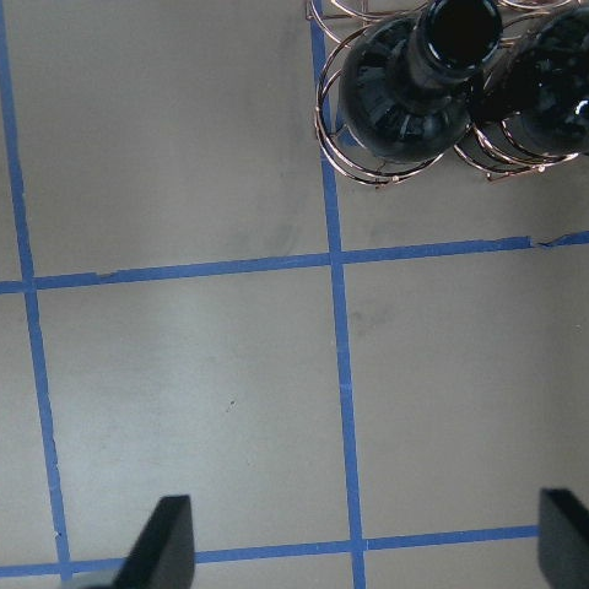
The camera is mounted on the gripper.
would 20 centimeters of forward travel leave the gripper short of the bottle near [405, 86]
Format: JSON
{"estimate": false}
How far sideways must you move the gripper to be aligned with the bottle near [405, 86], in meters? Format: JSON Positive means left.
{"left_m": -0.024}
